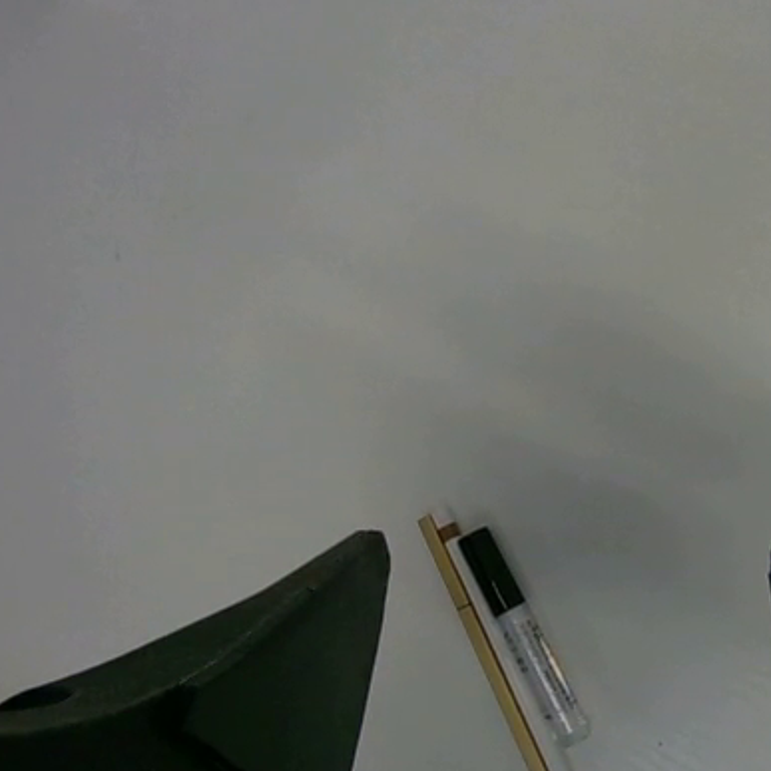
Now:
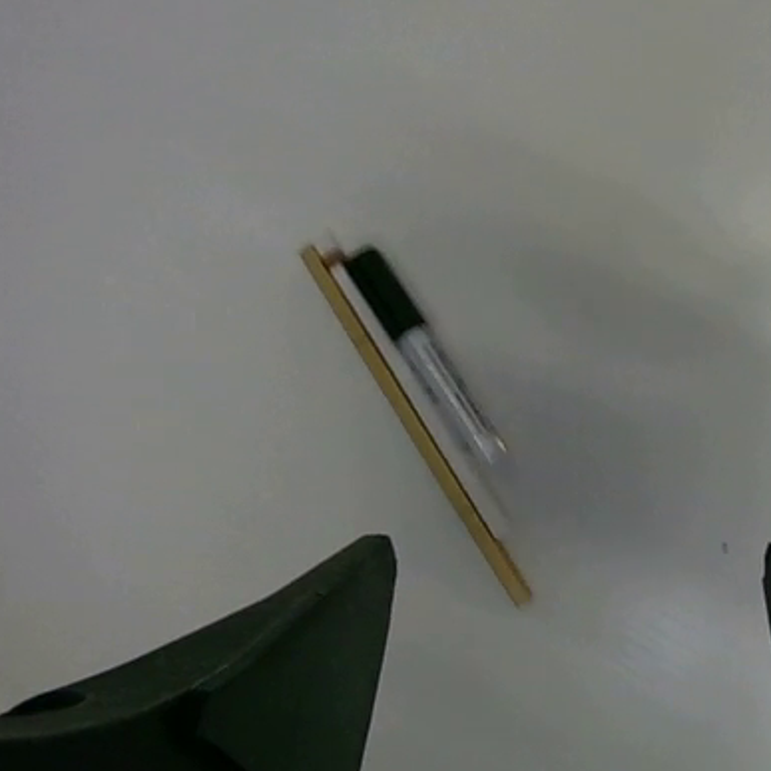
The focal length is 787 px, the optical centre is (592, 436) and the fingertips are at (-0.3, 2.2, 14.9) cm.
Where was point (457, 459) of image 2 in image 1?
[538, 725]
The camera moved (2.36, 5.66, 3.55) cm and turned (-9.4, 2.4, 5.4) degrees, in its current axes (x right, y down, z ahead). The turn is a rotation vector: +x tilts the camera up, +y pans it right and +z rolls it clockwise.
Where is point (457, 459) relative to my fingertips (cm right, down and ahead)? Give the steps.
Match in image 1: (538, 725)
Lens distortion: small
Without the rotation = (538, 725) rotated by (9.4, -2.4, -5.4) degrees = (528, 591)
Shift in y = 591 - 459 = 132 px
Pixels from centre = 591 - 436 = 155 px
Depth = (focal length × move down - pixels from centre × move ahead) / shift = (787 × 5.66 - 155 × 3.55) / 132 = (4454.42 - 550.25) / 132 = 3904.17 / 132 = 29.6 cm
Right of the camera = (x - centre x) × depth / focal length = (457 - 592) × 29.6 / 787 = -5.1 cm
Down from the camera = (y - centre y) × depth / focal length = (459 - 436) × 29.6 / 787 = 0.9 cm
From the fingertips = (right, down, depth) - fingertips = (-5.1, 0.9, 29.6) - (-0.3, 2.2, 14.9) = (-4.8, -1.3, 14.7) cm
Between the fingers? no
